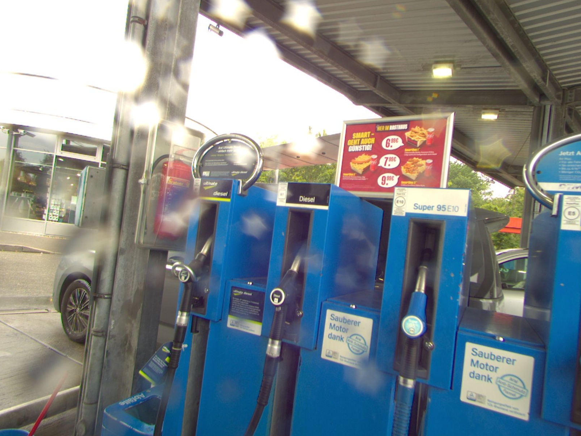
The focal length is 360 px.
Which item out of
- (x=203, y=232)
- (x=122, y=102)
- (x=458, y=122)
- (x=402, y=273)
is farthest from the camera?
(x=402, y=273)

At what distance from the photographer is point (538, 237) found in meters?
1.19

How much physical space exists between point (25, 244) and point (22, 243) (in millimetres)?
73

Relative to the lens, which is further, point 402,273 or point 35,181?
point 35,181

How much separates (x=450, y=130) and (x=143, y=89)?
5.27 ft

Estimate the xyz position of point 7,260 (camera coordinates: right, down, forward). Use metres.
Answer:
(-6.50, 0.94, 8.02)

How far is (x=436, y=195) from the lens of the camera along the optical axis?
1.27 meters

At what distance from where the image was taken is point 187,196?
1.58m

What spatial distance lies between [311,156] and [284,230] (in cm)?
1315

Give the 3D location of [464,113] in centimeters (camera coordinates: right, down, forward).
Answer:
(60, -34, 126)

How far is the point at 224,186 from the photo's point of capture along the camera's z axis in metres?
1.31

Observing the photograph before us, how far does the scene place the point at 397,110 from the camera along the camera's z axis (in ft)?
3.97

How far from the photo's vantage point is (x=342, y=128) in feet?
4.48

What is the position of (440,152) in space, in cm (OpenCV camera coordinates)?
(52, -22, 126)

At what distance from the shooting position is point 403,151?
127 centimetres

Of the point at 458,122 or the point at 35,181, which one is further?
the point at 35,181

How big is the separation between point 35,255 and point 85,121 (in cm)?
570

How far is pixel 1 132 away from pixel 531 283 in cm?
1800

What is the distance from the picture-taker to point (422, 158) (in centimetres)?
138

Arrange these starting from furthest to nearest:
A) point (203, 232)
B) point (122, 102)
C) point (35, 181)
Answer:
point (35, 181)
point (122, 102)
point (203, 232)

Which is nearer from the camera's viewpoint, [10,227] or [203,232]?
[203,232]

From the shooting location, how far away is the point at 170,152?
195cm

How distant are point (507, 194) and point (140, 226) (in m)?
1.73
